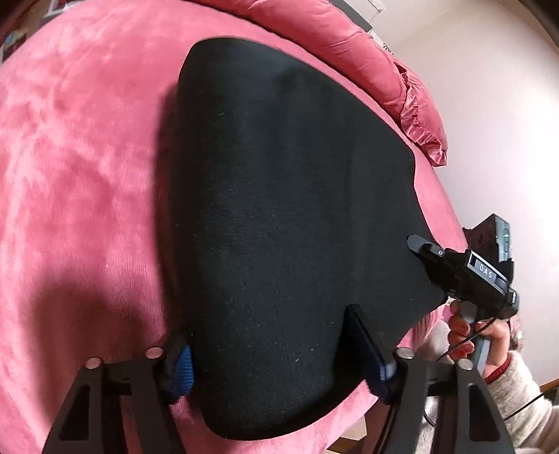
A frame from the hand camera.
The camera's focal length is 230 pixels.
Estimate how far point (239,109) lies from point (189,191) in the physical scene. ~2.1 in
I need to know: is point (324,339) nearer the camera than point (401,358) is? no
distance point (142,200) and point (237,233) ~2.8 in
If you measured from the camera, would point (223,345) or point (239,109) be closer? point (223,345)
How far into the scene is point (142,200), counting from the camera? ~4.6 in
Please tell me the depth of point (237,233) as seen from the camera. ~3.7 in
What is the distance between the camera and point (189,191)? ~3.9 in
